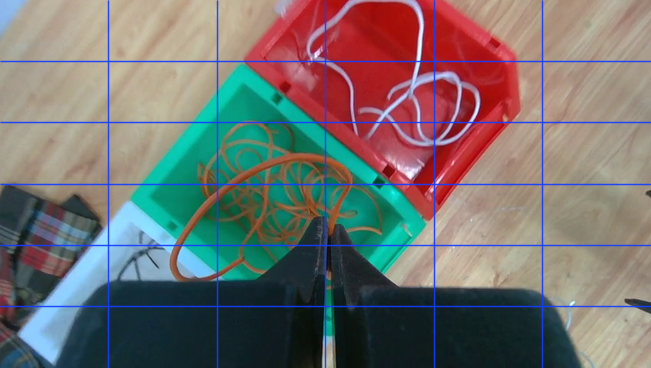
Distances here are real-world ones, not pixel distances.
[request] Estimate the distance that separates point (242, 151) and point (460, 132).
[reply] 18.4 cm
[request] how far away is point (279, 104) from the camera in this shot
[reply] 22.2 cm
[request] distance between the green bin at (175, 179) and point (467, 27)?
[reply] 22.6 cm
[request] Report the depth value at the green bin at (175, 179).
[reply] 23.1 cm
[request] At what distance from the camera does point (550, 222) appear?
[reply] 29.9 cm
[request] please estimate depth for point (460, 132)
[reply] 26.3 cm
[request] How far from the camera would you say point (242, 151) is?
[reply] 29.2 cm
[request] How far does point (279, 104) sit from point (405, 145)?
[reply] 12.4 cm
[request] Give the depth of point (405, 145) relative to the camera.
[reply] 29.3 cm
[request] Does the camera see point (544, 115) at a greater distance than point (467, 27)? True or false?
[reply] True
